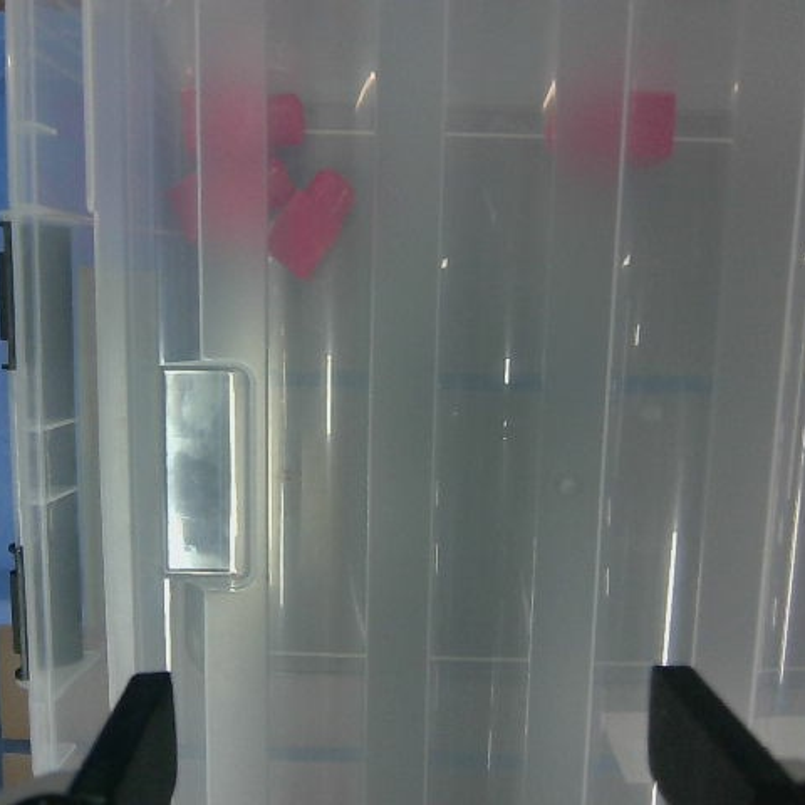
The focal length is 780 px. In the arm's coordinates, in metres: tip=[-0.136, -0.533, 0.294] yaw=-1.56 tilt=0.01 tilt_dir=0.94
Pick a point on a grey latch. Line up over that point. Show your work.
Grey latch: pixel (7, 299)
Spot straight below the gripper: (377, 452)
Error right in the image ≈ -0.133 m
Error up in the image ≈ 0.085 m
Image right, in the arm's axes = (cos(yaw), sin(yaw)) = (cos(-1.56), sin(-1.56)) = (0.011, -1.000)
Image up, in the arm's axes = (-sin(yaw), cos(yaw)) = (1.000, 0.011)
Move = error right × image right + error up × image up = -0.133 × (0.011, -1.000) + 0.085 × (1.000, 0.011) = (0.084, 0.134) m
Target = tip + move = (-0.136, -0.533) + (0.084, 0.134) = (-0.052, -0.399) m
Distance to move = √(0.084² + 0.134²) = 0.158 m
Lined up to begin with (within 0.02 m)? 0.158 ≥ 0.02, so no
